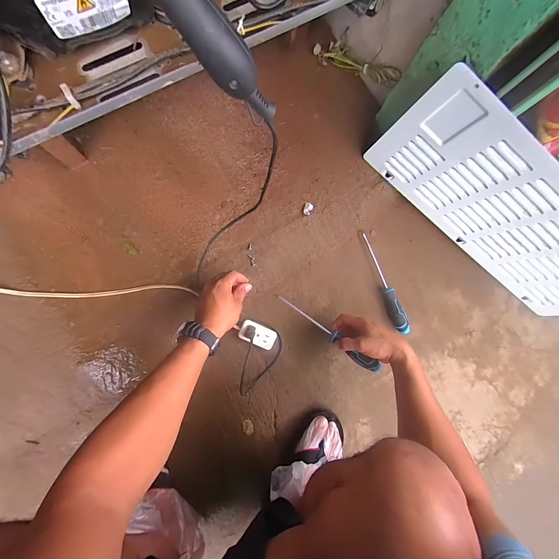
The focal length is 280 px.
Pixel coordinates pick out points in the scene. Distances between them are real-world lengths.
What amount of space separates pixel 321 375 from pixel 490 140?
548 millimetres

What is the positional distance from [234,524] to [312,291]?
55.3 centimetres

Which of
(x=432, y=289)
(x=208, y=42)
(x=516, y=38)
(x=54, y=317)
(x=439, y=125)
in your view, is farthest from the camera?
(x=432, y=289)

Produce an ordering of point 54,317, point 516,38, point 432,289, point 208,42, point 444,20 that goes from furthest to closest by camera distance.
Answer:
point 432,289 → point 54,317 → point 444,20 → point 516,38 → point 208,42

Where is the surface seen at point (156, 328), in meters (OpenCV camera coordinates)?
(-0.259, 0.103, 0.583)

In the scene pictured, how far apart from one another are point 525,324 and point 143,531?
92.7 cm

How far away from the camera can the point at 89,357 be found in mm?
570

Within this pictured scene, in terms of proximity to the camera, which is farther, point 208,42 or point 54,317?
point 54,317

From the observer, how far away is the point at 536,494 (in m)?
0.688

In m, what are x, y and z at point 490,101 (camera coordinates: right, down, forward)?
(0.300, -0.252, 0.394)

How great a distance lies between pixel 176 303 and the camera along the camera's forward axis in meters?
0.587

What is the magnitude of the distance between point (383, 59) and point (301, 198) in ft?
1.029

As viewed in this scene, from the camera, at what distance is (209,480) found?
2.158 feet

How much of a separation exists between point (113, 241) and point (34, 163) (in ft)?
0.727

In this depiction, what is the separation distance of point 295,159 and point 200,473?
0.763 m

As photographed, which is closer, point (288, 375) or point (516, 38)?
point (516, 38)

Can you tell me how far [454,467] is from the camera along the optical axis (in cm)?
39.7

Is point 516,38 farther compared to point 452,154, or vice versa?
point 452,154

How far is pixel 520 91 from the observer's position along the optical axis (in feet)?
1.259

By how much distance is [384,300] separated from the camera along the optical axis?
0.656 meters

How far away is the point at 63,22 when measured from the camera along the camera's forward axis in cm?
23.9

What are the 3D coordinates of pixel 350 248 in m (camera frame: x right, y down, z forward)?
(0.167, -0.073, 0.659)

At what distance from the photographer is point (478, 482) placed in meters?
0.377
